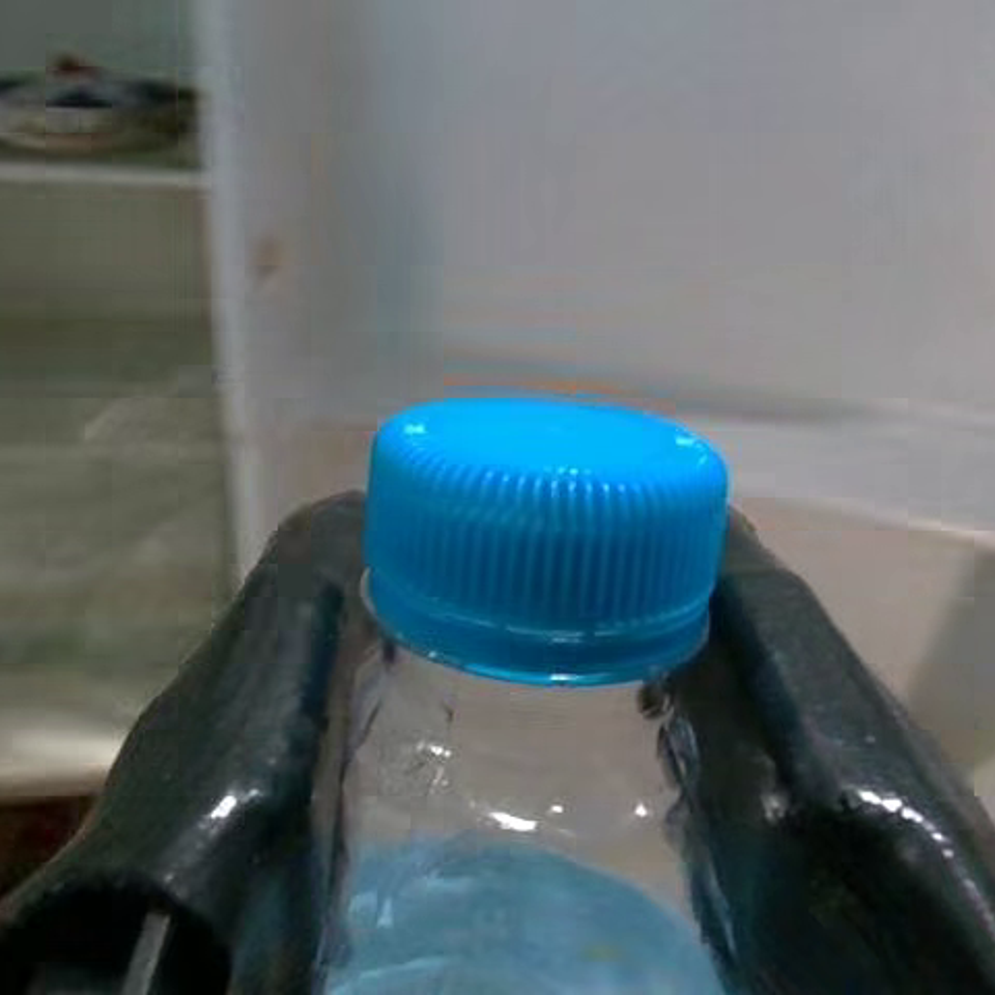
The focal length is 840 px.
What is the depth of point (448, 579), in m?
0.065
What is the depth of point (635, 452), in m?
0.067
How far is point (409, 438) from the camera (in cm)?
6.9
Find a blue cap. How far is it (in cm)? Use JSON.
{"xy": [548, 533], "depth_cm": 6.1}
